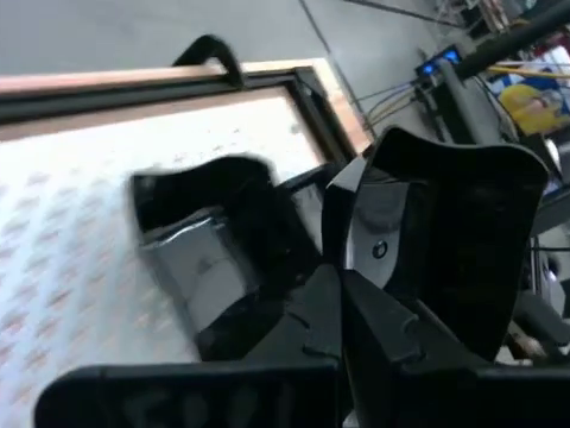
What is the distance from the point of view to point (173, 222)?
0.668 feet

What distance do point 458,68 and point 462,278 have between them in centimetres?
90.6

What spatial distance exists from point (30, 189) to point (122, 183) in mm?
39

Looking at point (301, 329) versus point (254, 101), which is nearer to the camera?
point (301, 329)

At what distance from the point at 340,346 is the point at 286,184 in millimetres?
182

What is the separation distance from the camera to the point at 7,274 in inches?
5.82

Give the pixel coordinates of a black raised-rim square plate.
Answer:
(448, 202)

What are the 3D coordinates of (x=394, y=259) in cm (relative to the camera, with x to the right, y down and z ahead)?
(4.2, 1.8, 14.5)

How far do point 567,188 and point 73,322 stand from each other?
0.609 m

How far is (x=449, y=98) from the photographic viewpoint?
0.891 metres

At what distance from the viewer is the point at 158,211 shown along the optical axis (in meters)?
0.185

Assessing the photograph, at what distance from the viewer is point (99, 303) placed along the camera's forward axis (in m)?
0.166

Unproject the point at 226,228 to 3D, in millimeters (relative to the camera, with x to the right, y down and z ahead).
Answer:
(-33, 9, 223)

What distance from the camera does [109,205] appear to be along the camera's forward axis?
18.5 cm

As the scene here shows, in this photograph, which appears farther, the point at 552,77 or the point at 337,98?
the point at 552,77

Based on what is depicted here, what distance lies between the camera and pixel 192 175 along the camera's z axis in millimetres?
188

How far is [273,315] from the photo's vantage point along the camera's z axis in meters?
0.204
